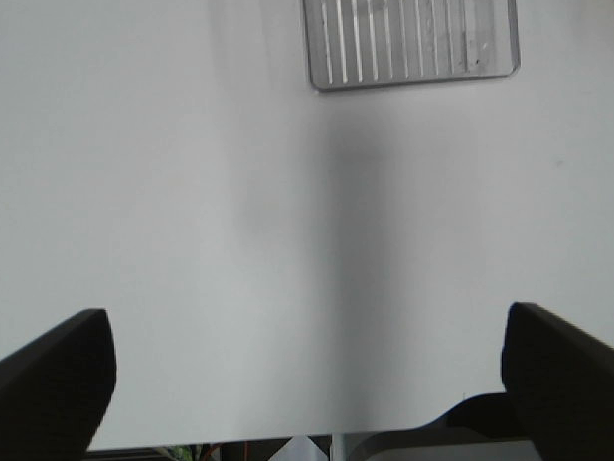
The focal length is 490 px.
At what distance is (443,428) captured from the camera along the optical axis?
1.259 ft

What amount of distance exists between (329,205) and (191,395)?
177 mm

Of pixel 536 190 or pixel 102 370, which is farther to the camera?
pixel 536 190

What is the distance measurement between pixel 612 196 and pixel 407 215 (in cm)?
15.4

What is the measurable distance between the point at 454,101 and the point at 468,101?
1.0 cm

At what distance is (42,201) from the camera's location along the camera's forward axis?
36.0 cm

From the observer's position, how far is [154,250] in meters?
0.365

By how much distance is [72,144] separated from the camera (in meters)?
0.357

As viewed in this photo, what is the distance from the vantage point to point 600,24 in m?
0.357

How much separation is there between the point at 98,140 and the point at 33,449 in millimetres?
305

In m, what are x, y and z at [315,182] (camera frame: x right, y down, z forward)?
(0.006, -0.036, 0.364)

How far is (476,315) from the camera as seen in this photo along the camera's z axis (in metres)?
0.375

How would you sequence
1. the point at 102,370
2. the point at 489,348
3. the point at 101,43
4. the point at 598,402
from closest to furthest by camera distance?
the point at 598,402 < the point at 102,370 < the point at 101,43 < the point at 489,348

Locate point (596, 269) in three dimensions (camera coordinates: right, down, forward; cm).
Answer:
(21.8, 2.9, 37.4)

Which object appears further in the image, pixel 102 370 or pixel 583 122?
pixel 583 122

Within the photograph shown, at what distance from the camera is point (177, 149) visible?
359 millimetres

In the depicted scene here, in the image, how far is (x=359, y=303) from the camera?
1.222 feet

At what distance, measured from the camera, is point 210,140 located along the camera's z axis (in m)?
0.359

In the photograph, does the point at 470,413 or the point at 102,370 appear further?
the point at 470,413

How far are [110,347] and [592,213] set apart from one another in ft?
1.197

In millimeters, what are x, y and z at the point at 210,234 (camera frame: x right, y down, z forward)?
(-72, 3, 365)

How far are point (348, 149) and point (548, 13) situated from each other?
17.7 centimetres

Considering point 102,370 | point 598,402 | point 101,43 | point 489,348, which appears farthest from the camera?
point 489,348
